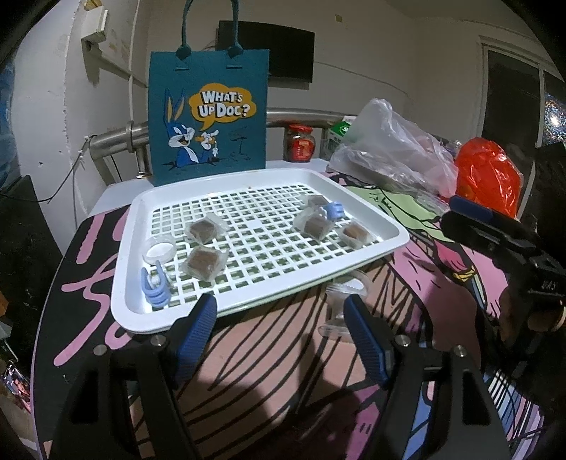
### Guess how far pixel column 457, row 159 is from the lens. (in centimeters) A rough figure will do. Number only.
36

### Guess how far pixel column 171, row 372 is from the lens. (in centimeters) A rough figure will do. Number only.
6

### Guess how far pixel column 210, row 110 is from the lens. (in centimeters) A rough figure will do. Number only.
38

### Guess how far pixel column 416, row 208 is from the lens. (in centimeters) A rough figure will do. Number only.
38

### Guess how far pixel column 153, row 403 is from the lens. (in centimeters) A rough figure will do. Number only.
4

### Guess how far pixel column 411, row 308 is from the lens. (in centimeters) A rough figure will do. Number only.
19

### what's the real distance pixel column 316, row 343 to pixel column 153, row 403
(in centimeters) A rough figure will do. Number only.
14

### How far would I have to move to get from pixel column 411, row 308 to pixel column 171, row 372 in a straight line? (in centimeters) A rough figure will do. Number only.
22

